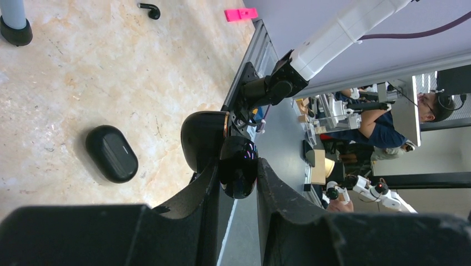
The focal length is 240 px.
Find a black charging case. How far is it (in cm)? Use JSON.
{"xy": [110, 152], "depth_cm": 24.5}
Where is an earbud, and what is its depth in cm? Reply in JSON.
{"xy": [154, 12], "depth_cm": 34.3}
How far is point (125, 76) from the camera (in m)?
0.30
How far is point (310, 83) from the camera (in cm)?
86.1
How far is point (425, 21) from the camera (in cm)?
61.1
